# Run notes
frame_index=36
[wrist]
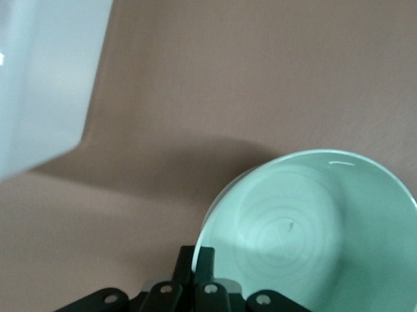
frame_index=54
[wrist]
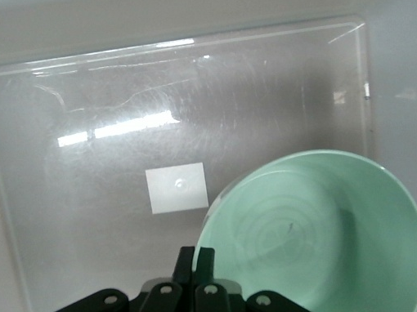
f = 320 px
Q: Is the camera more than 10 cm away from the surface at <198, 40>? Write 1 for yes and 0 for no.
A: 1
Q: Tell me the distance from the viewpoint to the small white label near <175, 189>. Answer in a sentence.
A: Its depth is about 25 cm.
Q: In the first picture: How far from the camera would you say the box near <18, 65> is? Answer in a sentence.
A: It's roughly 10 cm from the lens.
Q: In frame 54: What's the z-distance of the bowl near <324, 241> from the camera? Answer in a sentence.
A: It's about 20 cm away.
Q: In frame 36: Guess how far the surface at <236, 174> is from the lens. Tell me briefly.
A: Roughly 20 cm.
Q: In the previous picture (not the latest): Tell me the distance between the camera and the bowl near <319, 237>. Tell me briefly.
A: Close to 19 cm.
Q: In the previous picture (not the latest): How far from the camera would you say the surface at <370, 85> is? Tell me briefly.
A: 20 cm from the camera.
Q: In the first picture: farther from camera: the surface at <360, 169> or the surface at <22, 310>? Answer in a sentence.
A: The surface at <22, 310> lies farther out.
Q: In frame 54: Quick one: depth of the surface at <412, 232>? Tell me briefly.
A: Around 15 cm.
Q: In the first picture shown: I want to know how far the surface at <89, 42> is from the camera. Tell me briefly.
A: Roughly 16 cm from the viewpoint.
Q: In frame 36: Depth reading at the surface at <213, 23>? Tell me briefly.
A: Around 19 cm.
